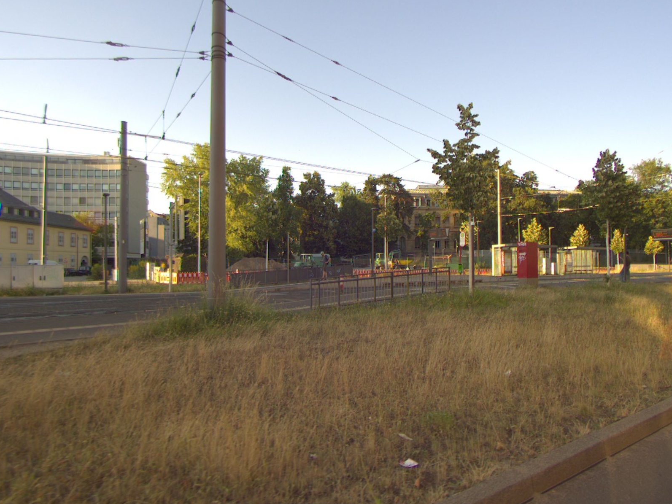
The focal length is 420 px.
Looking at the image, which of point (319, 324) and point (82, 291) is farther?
point (82, 291)

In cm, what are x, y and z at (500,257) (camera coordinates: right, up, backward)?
(1464, -43, -3753)

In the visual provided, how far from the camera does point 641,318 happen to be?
9989mm

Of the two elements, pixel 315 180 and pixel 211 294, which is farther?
pixel 315 180

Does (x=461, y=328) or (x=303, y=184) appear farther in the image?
(x=303, y=184)

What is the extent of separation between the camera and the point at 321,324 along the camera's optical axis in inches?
361

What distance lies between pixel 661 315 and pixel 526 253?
7620mm

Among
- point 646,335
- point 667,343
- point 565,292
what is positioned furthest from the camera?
point 565,292

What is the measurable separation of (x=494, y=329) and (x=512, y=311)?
3736 millimetres

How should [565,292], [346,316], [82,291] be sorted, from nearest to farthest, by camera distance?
[346,316] → [565,292] → [82,291]

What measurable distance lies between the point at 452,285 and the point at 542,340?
24.6 ft

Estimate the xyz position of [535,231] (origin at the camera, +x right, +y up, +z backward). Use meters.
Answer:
(20.00, 1.96, -42.47)

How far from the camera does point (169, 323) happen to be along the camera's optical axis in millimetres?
7967

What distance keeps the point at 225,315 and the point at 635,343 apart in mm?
7536

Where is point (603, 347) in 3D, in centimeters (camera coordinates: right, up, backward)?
(414, -142, -655)

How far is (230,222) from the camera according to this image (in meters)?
63.4

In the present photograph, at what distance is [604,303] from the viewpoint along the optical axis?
12.8m

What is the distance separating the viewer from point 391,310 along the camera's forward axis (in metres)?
10.7

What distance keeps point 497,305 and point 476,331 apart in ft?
14.7

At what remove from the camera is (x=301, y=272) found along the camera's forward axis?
2584 centimetres

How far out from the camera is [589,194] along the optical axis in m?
19.5

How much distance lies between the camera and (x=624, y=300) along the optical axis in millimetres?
13421

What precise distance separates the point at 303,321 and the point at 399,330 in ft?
7.04
